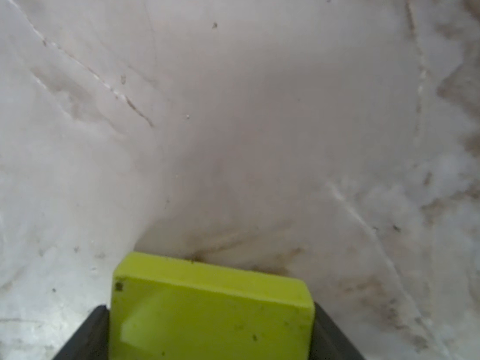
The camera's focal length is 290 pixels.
The straight-line distance between the gripper tips and the lime-green block at (209, 328) is 0.4 inches.
